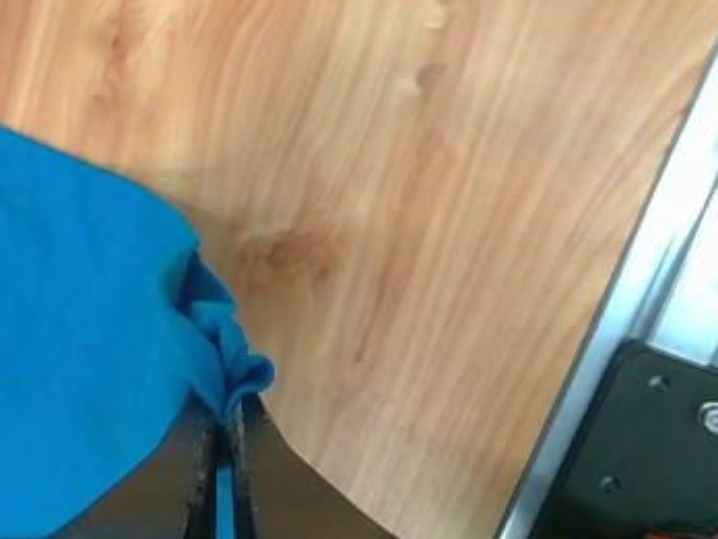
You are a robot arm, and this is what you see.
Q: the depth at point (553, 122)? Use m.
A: Maybe 0.293 m.
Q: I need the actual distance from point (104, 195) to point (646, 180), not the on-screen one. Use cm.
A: Around 19.8 cm.
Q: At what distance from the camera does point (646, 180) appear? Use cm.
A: The depth is 29.2 cm.
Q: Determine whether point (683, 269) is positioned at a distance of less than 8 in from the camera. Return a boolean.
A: false
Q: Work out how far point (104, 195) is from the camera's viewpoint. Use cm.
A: 30.6 cm from the camera.
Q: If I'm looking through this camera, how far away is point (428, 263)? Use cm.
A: That's 30.4 cm.
